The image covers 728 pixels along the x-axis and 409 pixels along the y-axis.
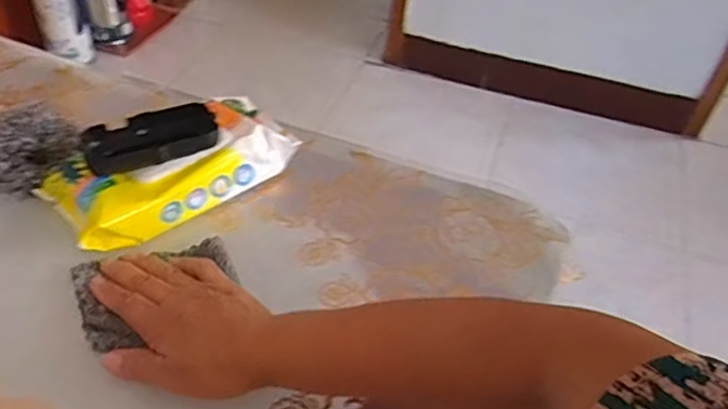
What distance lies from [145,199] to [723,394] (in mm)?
416

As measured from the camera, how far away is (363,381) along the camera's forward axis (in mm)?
403

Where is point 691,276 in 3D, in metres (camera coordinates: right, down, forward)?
(0.787, 0.173, 1.615)

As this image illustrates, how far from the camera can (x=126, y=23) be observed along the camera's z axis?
202.6 centimetres

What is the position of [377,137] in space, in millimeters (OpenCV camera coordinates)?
(42, -215, 2111)

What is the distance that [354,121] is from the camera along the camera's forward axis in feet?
6.992

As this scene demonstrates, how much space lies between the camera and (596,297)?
165.0 centimetres

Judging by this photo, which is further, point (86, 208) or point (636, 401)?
point (86, 208)

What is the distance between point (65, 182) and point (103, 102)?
0.190 meters

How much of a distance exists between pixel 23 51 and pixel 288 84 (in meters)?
1.394

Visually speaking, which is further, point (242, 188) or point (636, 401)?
point (242, 188)

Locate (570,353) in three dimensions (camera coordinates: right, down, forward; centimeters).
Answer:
(11.3, 8.2, 36.4)

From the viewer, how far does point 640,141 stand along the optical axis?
1.961m

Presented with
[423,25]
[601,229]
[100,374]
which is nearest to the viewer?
[100,374]

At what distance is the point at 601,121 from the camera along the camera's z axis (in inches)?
80.56

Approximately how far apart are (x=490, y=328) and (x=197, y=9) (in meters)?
2.118

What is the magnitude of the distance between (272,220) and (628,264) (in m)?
1.311

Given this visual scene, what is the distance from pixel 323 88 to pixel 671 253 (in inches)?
44.53

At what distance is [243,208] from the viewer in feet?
1.910

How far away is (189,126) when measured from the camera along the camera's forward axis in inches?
21.35

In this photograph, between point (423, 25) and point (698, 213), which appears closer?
point (698, 213)

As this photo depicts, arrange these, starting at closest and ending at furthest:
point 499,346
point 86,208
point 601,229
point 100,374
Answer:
point 499,346 → point 100,374 → point 86,208 → point 601,229

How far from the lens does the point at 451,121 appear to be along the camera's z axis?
2068 mm
